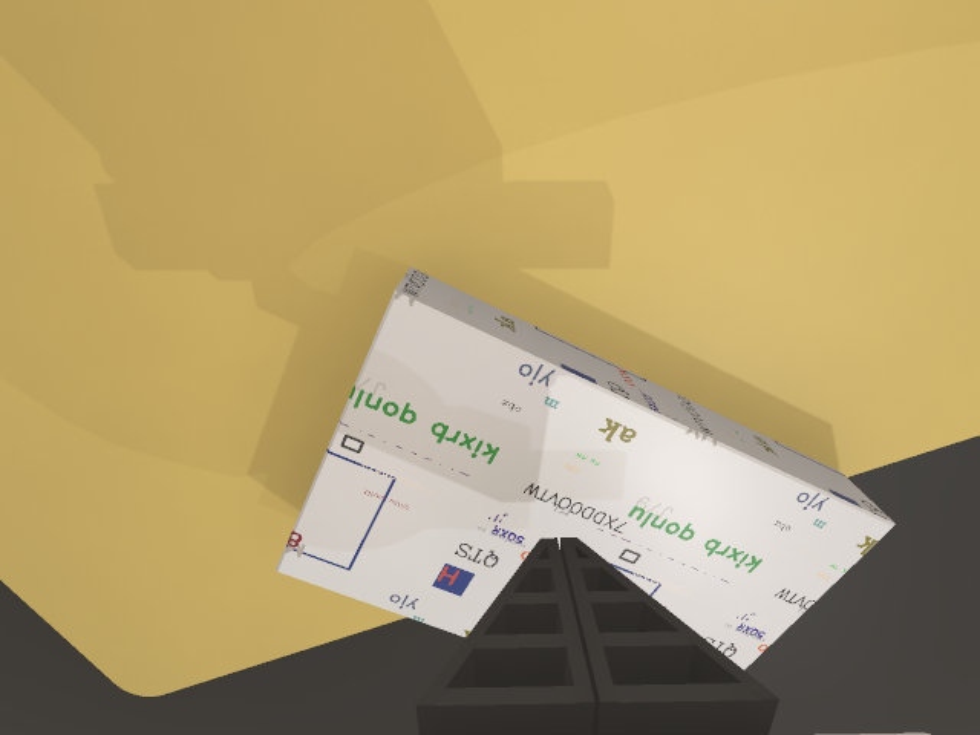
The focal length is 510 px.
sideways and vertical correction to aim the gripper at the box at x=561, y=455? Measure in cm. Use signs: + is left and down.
(-0.2, -2.0)
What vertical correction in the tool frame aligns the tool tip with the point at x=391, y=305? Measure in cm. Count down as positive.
-5.9
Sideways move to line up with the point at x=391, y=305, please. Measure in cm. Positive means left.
3.9
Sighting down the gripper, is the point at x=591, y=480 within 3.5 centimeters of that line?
Yes.
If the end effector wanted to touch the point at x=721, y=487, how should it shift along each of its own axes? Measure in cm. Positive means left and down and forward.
(-4.5, -1.0, 1.7)
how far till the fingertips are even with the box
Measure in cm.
1.7
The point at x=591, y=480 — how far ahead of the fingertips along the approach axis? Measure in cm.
1.7
